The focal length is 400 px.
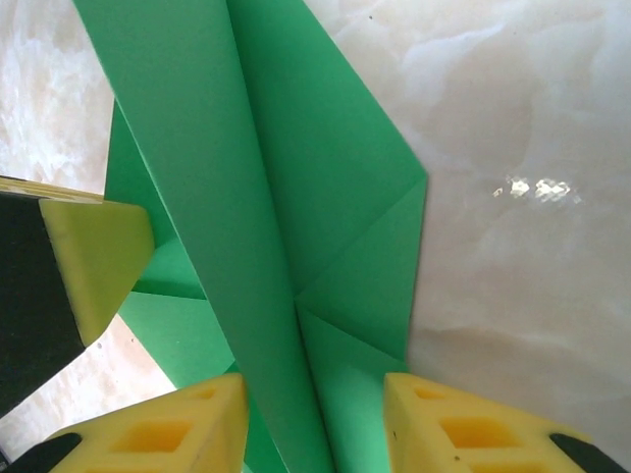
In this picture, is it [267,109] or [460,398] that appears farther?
[267,109]

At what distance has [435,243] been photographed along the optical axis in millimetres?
95

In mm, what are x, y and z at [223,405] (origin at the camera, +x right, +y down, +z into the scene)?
(-17, 31, 73)

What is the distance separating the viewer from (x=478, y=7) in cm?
8.4

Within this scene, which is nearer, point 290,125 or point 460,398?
point 460,398

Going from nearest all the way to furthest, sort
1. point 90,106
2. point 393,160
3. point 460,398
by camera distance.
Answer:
point 460,398, point 393,160, point 90,106

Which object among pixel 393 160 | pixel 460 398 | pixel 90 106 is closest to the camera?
pixel 460 398

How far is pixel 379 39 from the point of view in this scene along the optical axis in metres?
0.10

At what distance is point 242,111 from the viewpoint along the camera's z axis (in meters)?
0.10

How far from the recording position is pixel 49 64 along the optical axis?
0.21 m

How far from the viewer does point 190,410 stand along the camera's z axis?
0.07 metres

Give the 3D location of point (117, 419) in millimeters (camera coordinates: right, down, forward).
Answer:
(-34, 32, 68)

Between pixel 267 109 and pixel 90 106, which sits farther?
pixel 90 106

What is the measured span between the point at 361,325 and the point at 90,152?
16.3cm

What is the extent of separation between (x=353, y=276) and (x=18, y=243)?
7.4 cm

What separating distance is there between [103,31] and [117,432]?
68 millimetres

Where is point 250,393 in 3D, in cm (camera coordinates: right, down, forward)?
(-1.5, 3.6, 9.1)

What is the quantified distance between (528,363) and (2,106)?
0.32 metres

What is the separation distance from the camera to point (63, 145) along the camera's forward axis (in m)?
0.21

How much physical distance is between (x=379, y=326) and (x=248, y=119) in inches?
2.56

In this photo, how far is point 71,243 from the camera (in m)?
0.08

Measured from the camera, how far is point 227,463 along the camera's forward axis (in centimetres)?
7.5

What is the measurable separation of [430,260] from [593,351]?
0.04m
